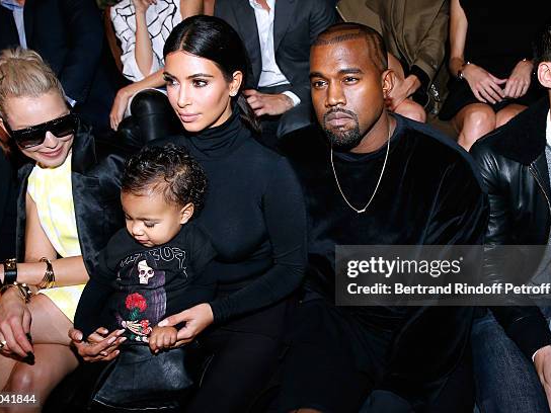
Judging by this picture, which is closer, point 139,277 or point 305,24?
point 139,277

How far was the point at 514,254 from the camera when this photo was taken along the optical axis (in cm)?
232

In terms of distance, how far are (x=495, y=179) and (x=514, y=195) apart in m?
0.08

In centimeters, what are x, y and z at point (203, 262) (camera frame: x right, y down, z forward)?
(-23, 18, 209)

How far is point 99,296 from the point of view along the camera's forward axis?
7.00ft

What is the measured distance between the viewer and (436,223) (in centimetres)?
214

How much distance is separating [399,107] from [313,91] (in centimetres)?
85

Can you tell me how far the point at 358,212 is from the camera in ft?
7.27

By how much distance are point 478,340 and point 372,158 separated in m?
0.74

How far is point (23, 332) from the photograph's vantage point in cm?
215

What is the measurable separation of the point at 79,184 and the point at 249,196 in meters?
0.67

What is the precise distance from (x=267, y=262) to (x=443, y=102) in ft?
4.69

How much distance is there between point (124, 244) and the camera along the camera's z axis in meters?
2.11

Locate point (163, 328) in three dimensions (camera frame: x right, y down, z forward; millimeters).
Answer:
(-327, 357, 1929)

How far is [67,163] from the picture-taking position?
2.41 m

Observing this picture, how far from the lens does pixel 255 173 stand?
2122mm

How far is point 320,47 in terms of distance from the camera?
215cm

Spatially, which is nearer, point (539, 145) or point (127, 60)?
point (539, 145)

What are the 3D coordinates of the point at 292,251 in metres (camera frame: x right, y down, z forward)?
(0.05, 0.15, 2.13)

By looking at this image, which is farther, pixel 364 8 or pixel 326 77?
pixel 364 8

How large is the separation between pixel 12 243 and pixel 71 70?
3.60 ft
